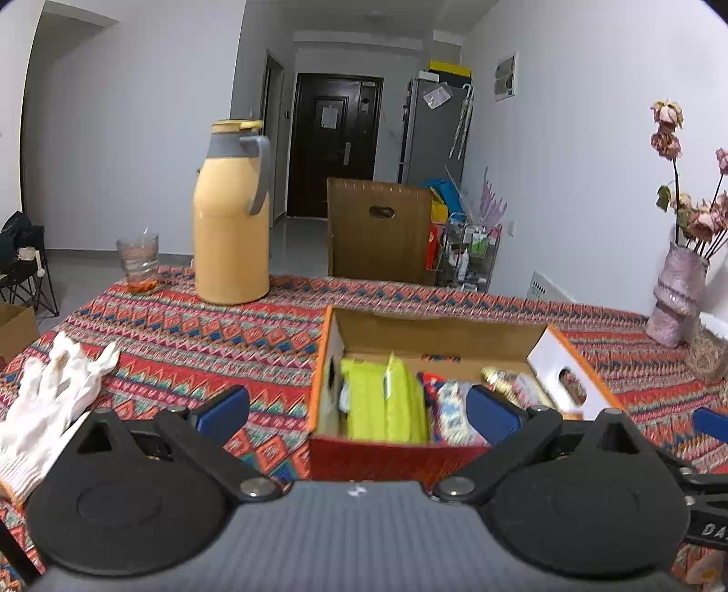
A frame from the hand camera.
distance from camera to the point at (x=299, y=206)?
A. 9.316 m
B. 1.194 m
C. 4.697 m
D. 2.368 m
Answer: C.
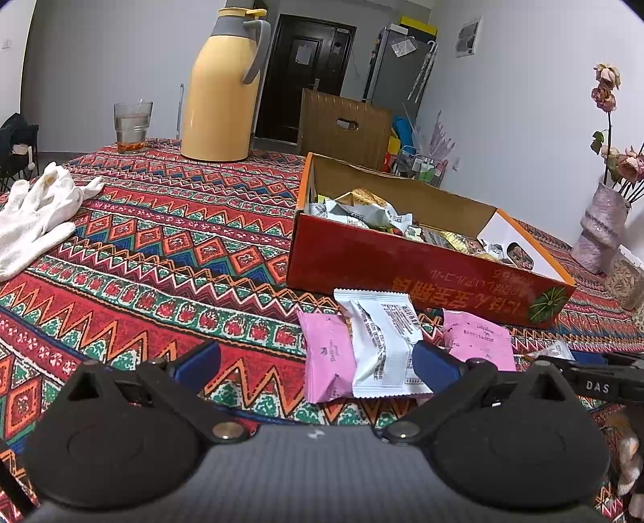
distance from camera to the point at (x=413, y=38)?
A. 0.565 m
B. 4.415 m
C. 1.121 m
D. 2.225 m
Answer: D.
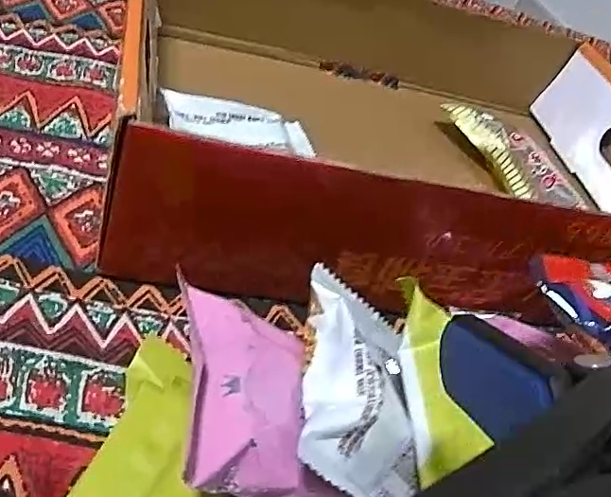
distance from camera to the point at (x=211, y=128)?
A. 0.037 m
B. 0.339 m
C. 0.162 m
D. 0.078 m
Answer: B.
